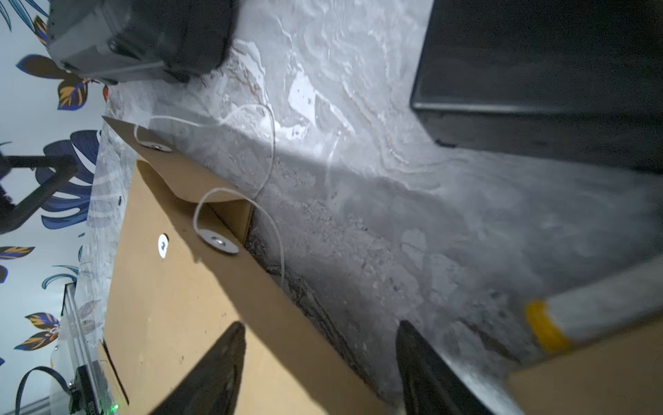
(1) Which way should the end effector shift to line up with the black case at pixel 114,40, left or right?
Solution: Left, judging by the image.
(2) How far in the gripper's pointing direction does the black case at pixel 114,40 lie beyond the fingertips?
Solution: Estimated 14.5 cm.
(3) Looking through the gripper camera, what's the vertical distance between the gripper's aim line and the black case at pixel 114,40?
Solution: Nudge it 11.2 cm up.
